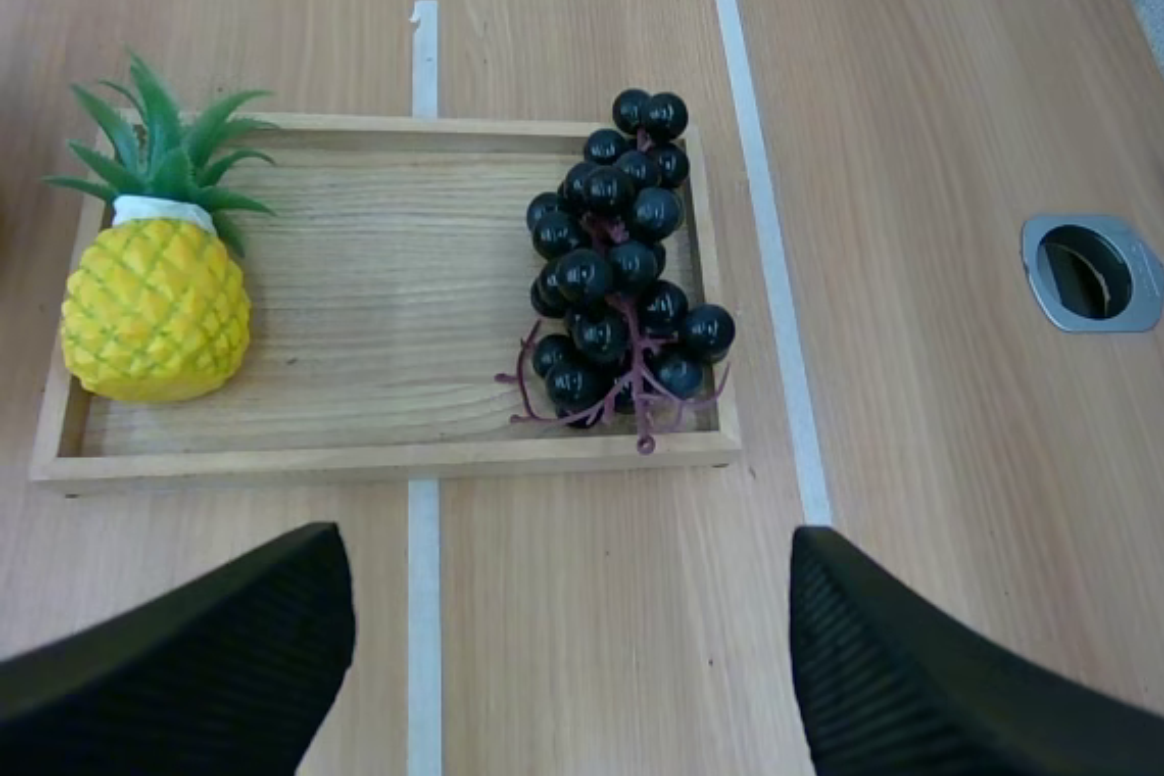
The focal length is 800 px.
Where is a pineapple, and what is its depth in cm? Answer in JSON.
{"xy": [156, 303], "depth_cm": 26.6}
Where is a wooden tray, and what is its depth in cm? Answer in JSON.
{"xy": [389, 278], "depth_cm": 34.5}
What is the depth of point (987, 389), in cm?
38.2
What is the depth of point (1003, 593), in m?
0.35
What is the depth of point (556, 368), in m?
0.31
